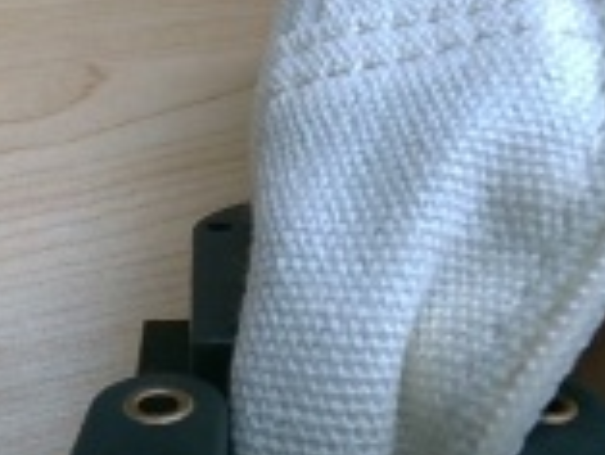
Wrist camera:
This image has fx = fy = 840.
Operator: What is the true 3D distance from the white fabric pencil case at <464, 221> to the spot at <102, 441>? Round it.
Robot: 4cm
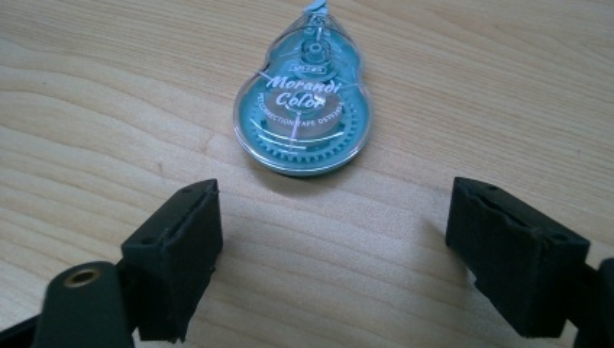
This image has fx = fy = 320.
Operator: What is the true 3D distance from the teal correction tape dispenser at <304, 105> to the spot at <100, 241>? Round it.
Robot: 8cm
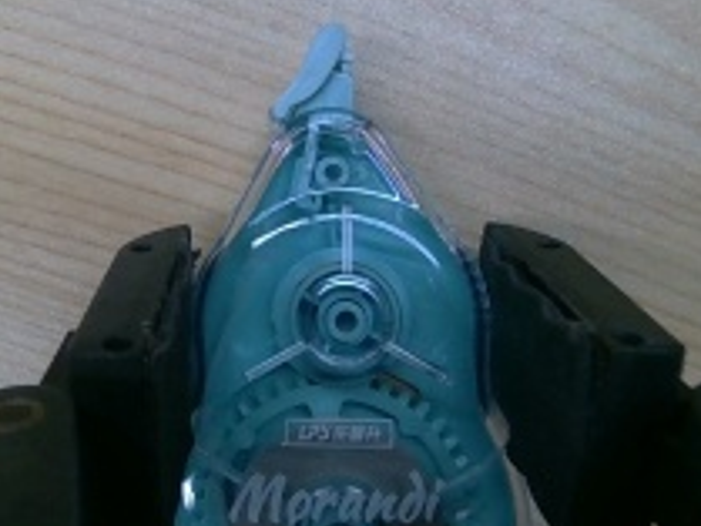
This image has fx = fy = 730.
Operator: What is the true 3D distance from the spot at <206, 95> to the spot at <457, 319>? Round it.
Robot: 5cm
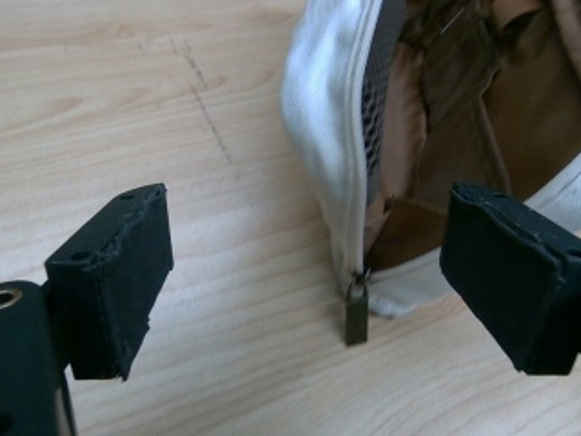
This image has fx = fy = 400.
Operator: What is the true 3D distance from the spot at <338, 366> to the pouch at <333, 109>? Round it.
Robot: 10cm
